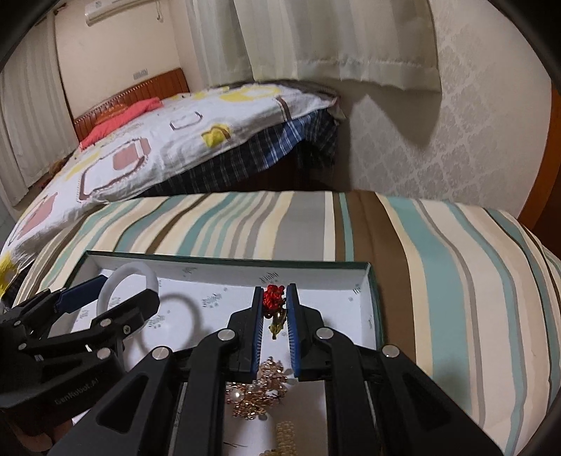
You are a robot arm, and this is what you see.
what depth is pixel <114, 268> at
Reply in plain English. That's 0.217 m.
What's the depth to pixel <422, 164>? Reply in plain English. Maybe 0.528 m.
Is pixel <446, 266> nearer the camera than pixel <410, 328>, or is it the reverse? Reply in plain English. I'd say pixel <410, 328>.
